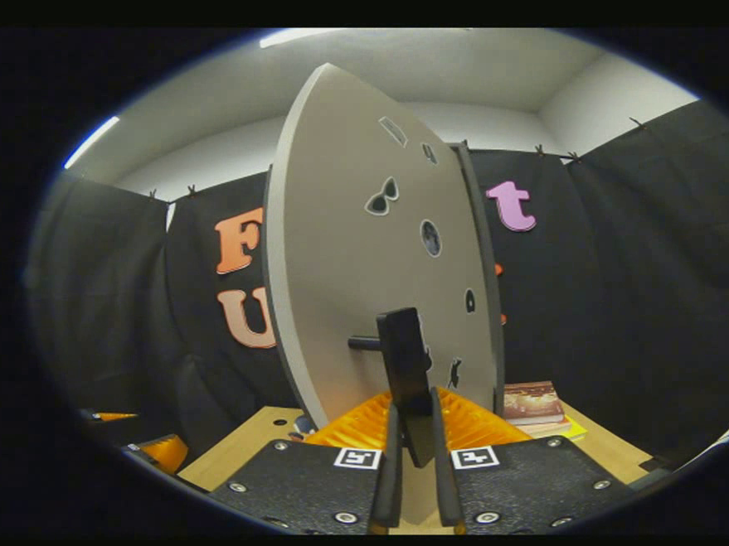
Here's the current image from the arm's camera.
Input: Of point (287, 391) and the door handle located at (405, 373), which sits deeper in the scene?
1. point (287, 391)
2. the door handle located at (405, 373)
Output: 1.
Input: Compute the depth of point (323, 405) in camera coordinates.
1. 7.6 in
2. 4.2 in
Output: 2.
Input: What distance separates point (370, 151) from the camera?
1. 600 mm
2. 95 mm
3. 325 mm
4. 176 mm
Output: 4.
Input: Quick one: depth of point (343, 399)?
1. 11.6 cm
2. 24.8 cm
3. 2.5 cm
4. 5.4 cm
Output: 1.
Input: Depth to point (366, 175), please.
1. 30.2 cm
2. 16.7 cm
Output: 2.
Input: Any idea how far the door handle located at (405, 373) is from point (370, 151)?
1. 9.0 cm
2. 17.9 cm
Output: 2.
